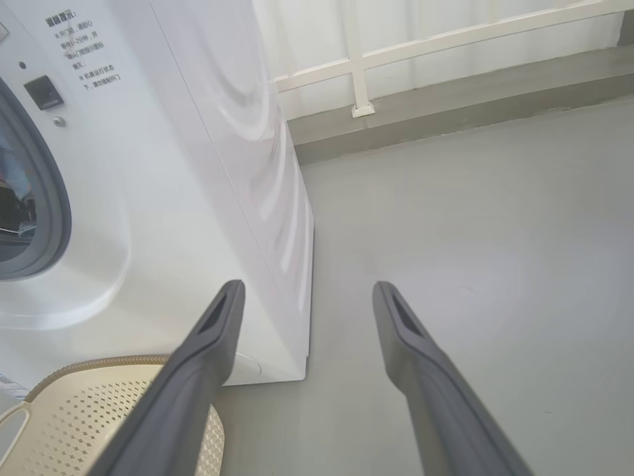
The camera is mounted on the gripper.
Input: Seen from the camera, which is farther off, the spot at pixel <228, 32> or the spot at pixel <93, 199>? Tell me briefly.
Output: The spot at pixel <228, 32> is more distant.
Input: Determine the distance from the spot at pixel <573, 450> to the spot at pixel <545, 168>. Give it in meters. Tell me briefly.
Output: It comes to 0.640 meters.
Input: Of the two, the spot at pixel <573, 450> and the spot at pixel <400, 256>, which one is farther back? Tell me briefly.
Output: The spot at pixel <400, 256>, I'd say.
